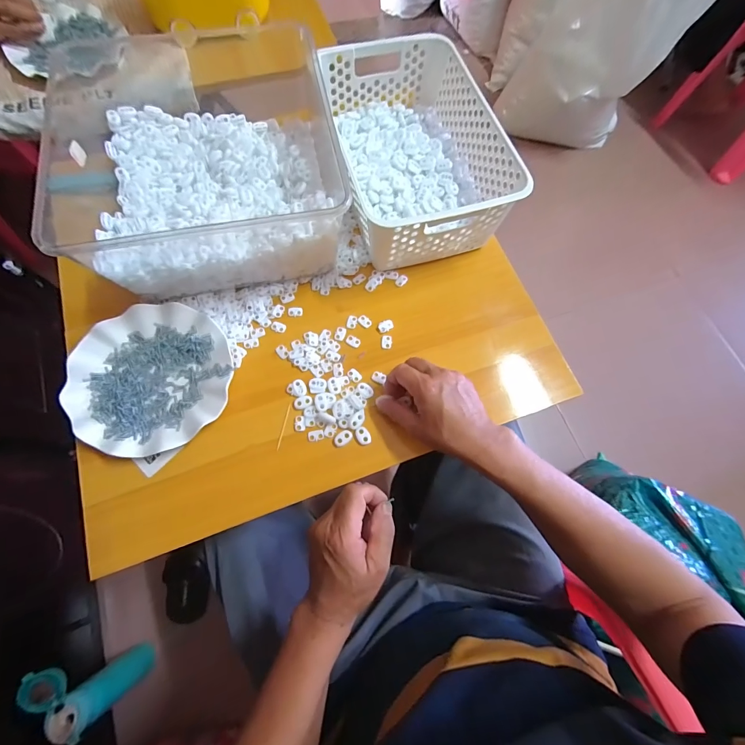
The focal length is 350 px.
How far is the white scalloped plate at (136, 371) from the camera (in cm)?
42.2
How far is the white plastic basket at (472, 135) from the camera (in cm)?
49.8
